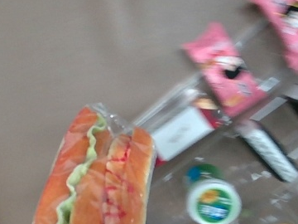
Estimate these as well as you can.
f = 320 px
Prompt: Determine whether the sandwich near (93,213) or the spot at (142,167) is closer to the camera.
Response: the sandwich near (93,213)

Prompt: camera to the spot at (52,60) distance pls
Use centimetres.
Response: I'd estimate 52.7cm.

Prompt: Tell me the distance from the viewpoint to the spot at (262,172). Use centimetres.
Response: 52.1cm or so.

